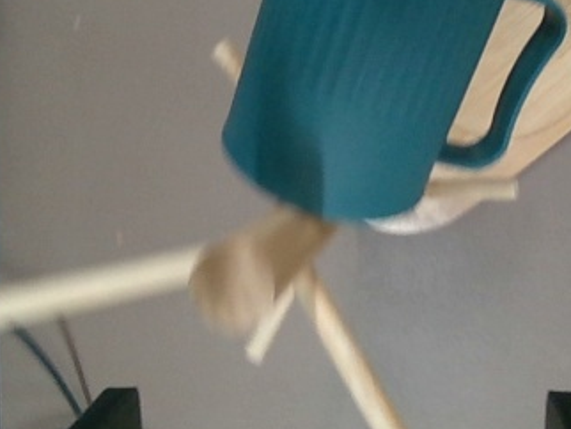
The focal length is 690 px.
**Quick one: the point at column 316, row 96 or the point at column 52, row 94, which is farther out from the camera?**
the point at column 52, row 94

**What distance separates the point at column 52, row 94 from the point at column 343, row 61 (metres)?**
approximately 0.36 m

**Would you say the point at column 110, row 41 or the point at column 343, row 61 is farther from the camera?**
the point at column 110, row 41

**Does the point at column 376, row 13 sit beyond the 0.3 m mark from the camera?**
no

